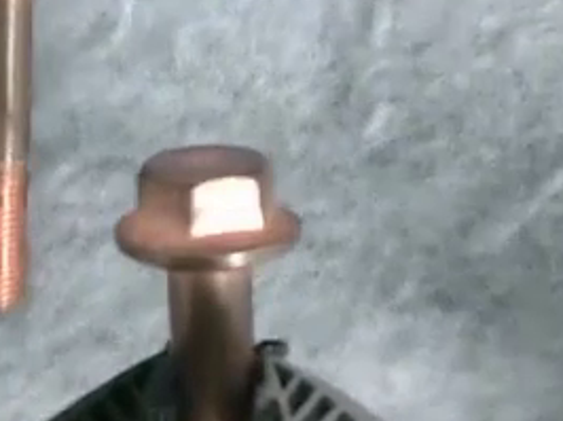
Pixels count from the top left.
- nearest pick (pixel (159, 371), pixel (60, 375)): pixel (159, 371)
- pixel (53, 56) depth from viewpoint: 18.0 cm
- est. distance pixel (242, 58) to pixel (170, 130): 1.9 cm
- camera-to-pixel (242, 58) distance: 18.2 cm
